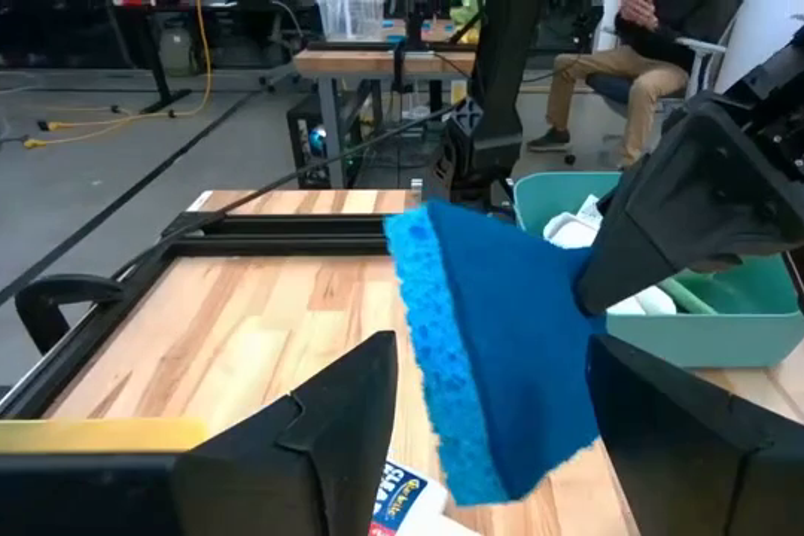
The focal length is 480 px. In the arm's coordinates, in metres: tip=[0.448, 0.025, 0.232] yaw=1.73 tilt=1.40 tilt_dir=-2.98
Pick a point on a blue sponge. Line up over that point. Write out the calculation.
Blue sponge: at (502, 329)
Going straight down, the gripper lands at: (498, 356)
Gap right in the image ≈ 0.001 m
Gap up in the image ≈ 0.007 m
Image right, in the arm's axes = (cos(yaw), sin(yaw)) = (cos(1.73), sin(1.73)) = (-0.159, 0.987)
Image up, in the arm's axes = (-sin(yaw), cos(yaw)) = (-0.987, -0.159)
Move = gap right * image right + gap up * image up = 0.001 * (-0.159, 0.987) + 0.007 * (-0.987, -0.159) = (-0.007, 0.000) m
New position = tip + move = (0.448, 0.025) + (-0.007, 0.000) = (0.441, 0.025) m
Length of the move = sqrt((-0.007)^2 + 0.000^2) = 0.007 m
Lined up before moving (within 0.02 m)? 0.007 < 0.02, so yes
